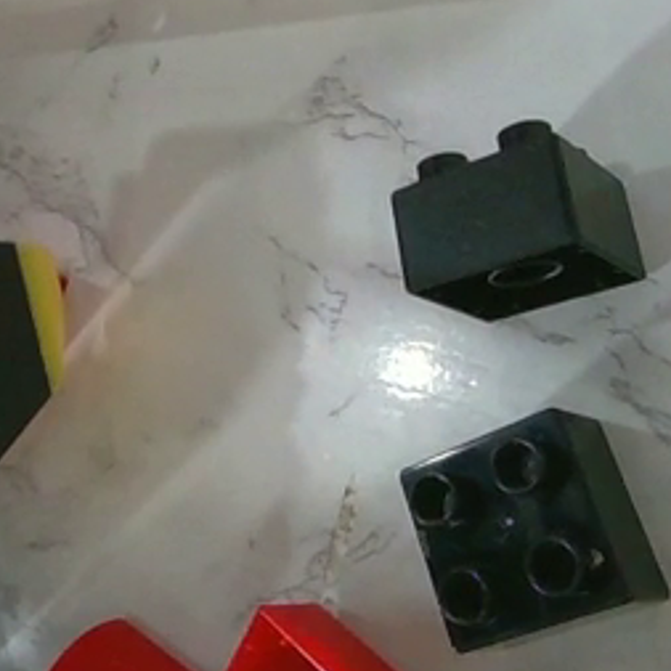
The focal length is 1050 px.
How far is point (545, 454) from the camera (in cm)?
16.6
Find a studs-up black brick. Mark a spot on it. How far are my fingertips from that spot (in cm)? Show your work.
Where the fingertips would meet: pixel (213, 623), depth ≈ 9.3 cm
Studs-up black brick: pixel (534, 542), depth ≈ 16.1 cm
Forward = object depth − fingertip depth = 16.1 − 9.3 = 6.8 cm
Right of the fingertips ≈ 5.0 cm
Down from the fingertips ≈ 1.4 cm
Straight-line distance = √(forward² + right² + down²) = √(6.8² + 5.0² + 1.4²) = 8.6 cm
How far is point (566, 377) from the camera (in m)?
0.189
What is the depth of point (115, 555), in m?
0.250
